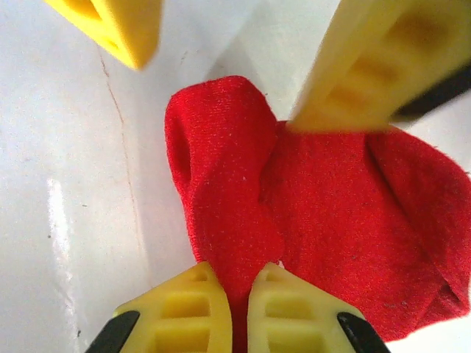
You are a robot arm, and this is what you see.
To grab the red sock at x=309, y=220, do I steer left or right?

right

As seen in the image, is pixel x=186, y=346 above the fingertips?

no

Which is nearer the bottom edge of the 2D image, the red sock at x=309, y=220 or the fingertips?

the fingertips

